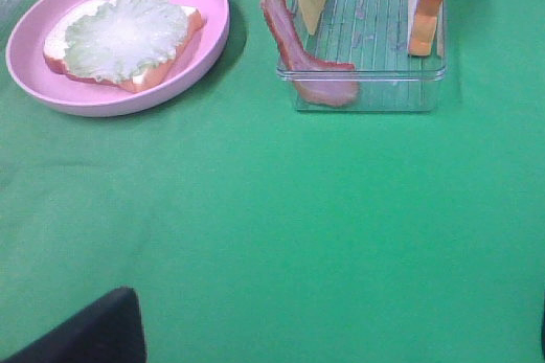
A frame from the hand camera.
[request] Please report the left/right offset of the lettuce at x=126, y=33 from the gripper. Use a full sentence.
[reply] The lateral shift required before the jaws line up with the lettuce at x=126, y=33 is 0.184 m to the left.
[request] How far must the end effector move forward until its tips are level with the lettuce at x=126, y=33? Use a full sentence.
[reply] To be level with the lettuce at x=126, y=33, the gripper must still advance 0.403 m.
